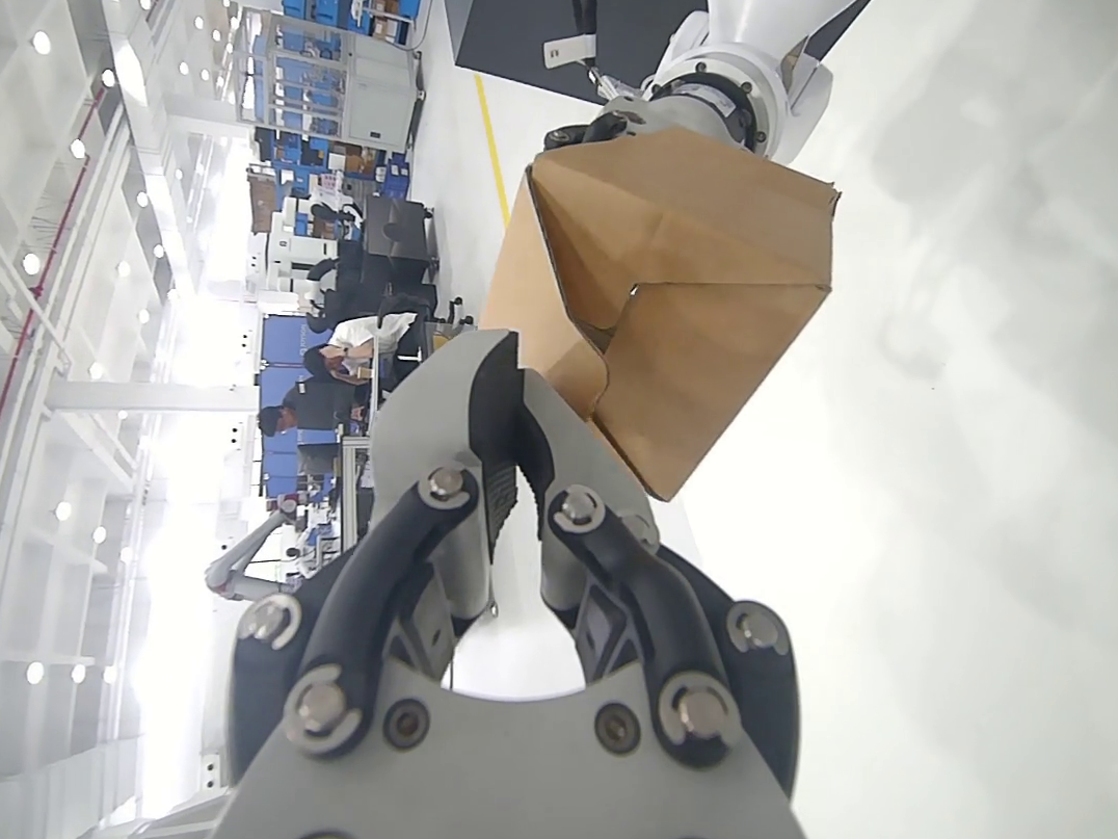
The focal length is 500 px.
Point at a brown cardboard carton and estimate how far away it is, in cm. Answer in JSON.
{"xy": [659, 267], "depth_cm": 13.2}
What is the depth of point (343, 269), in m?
4.220
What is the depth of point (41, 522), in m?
4.829
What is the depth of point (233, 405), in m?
5.977
